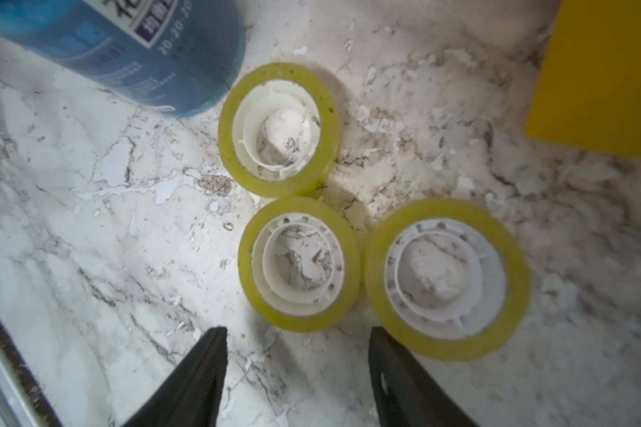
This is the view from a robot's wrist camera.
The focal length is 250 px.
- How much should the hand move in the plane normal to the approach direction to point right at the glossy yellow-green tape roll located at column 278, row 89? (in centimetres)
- 1 centimetre to the left, then 8 centimetres up
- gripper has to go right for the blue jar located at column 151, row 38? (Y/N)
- N
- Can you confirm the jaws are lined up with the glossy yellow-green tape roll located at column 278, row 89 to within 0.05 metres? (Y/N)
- N
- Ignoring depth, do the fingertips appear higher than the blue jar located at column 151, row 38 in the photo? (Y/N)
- N
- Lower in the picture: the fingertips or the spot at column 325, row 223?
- the fingertips
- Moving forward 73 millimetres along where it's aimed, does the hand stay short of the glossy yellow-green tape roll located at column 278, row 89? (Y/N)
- N
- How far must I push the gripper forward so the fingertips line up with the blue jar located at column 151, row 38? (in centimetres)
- 3 centimetres
